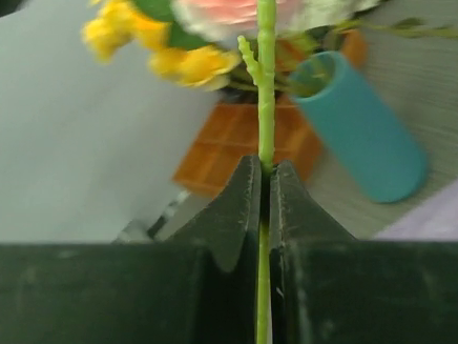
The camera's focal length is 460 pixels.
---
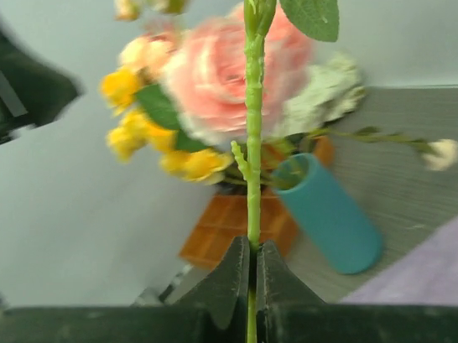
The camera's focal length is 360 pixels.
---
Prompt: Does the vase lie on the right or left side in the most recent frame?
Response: right

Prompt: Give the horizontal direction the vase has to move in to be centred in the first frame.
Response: left

